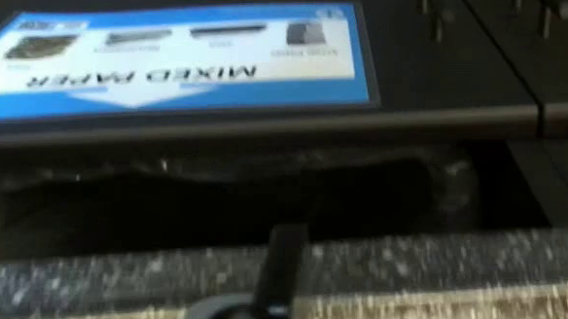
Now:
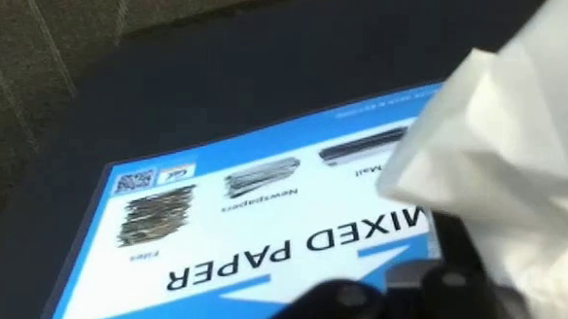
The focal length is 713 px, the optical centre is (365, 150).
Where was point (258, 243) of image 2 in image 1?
[110, 70]
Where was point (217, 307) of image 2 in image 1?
[58, 99]
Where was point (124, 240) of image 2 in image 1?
[7, 56]
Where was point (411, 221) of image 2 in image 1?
[233, 74]
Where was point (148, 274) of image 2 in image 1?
[16, 76]
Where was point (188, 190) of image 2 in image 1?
[74, 36]
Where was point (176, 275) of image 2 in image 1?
[37, 79]
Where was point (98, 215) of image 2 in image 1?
out of view
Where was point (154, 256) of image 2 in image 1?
[26, 68]
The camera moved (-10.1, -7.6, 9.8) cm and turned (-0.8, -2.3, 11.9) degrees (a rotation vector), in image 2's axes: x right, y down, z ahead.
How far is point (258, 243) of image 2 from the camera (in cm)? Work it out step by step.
Match in image 1: (110, 70)
Lens distortion: small
Corrected for the turn = (110, 70) rotated by (0.8, 2.3, -11.9) degrees = (130, 112)
Parallax in y = 112 - 243 = -131 px
Pixels from centre = 112 - 150 = -38 px
Depth = (focal length * move down - pixels from centre * move ahead) / parallax = (713 * (-7.6) - (-38) * 9.8) / (-131) = (-5418.8 - (-372.4)) / (-131) = -5046.4 / (-131) = 38.5 cm
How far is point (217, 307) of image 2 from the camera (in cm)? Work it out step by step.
Match in image 1: (58, 99)
Lens distortion: small
Corrected for the turn = (58, 99) rotated by (0.8, 2.3, -11.9) degrees = (86, 150)
Parallax in y = 150 - 307 = -157 px
Pixels from centre = 150 - 150 = 0 px
Depth = (focal length * move down - pixels from centre * move ahead) / parallax = (713 * (-7.6) - 0 * 9.8) / (-157) = (-5418.8 - 0) / (-157) = -5418.8 / (-157) = 34.5 cm
